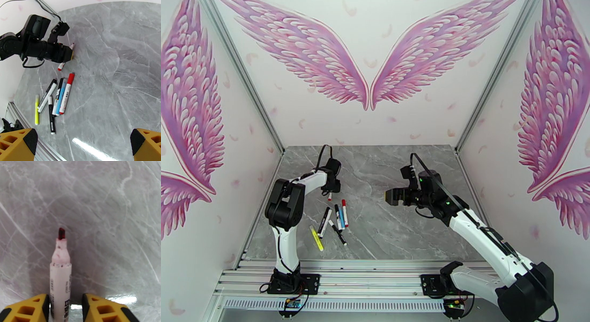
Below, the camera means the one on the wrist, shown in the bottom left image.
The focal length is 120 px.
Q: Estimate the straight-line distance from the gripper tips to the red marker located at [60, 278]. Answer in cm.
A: 3.0 centimetres
